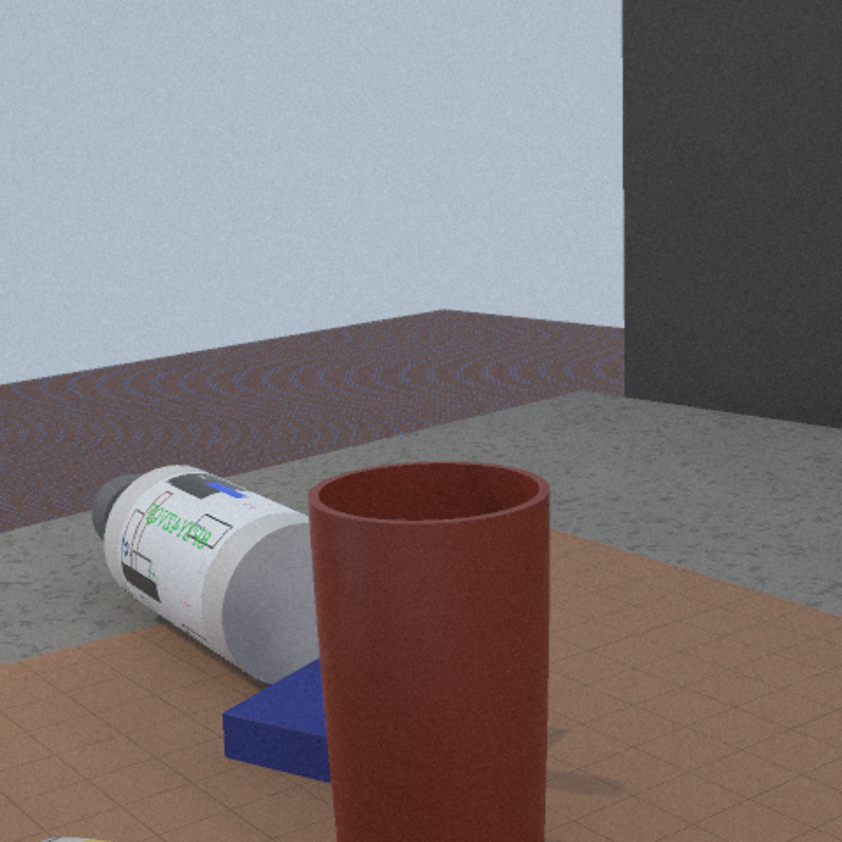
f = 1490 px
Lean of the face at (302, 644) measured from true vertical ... 0 deg
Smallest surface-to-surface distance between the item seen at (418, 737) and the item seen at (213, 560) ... 101 millimeters
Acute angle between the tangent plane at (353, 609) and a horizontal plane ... 89 deg
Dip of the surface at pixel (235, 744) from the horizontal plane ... 90 deg
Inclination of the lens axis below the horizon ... 12 deg
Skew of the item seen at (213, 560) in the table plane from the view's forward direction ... 32 deg
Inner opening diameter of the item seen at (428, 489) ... 51 millimeters
